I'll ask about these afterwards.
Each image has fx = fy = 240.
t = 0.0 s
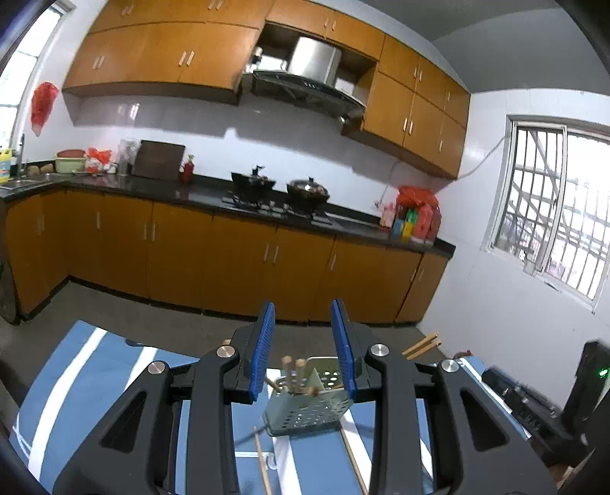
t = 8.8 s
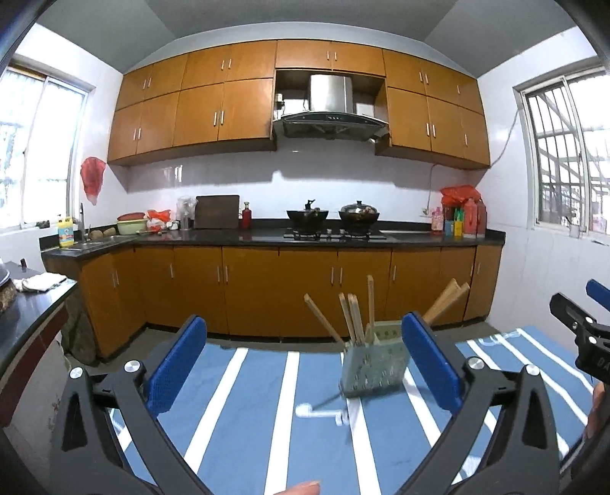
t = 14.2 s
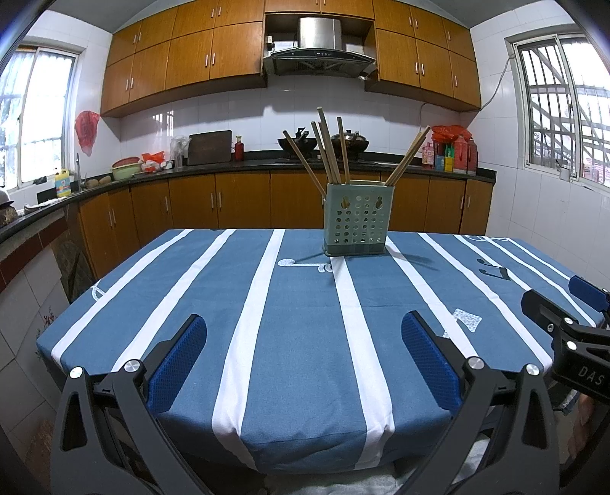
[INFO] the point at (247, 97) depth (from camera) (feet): 6
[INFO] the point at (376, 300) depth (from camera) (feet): 1
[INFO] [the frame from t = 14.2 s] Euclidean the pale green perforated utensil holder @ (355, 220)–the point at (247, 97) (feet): 6
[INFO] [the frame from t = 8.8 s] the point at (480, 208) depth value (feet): 6
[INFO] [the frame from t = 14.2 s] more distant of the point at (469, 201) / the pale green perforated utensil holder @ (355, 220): point at (469, 201)
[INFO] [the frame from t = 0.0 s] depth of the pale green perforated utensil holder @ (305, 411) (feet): 1
